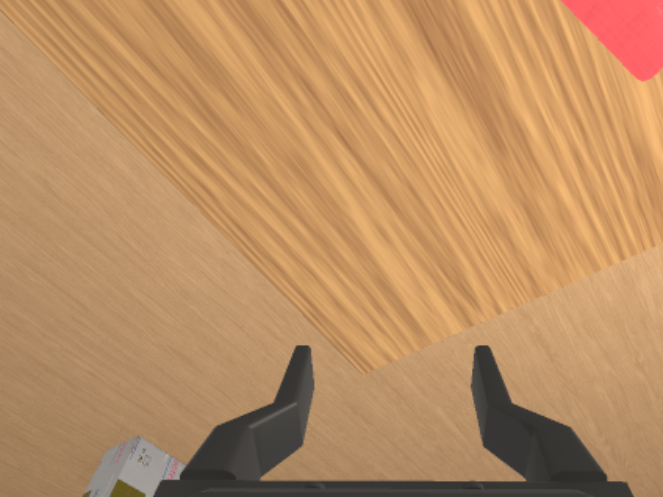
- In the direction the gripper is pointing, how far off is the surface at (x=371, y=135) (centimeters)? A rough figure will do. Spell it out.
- Thirty centimetres.
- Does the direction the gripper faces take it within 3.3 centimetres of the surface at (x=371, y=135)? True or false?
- True.
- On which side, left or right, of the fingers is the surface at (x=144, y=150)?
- Left.
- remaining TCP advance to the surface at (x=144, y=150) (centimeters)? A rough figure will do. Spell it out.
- Thirty centimetres.
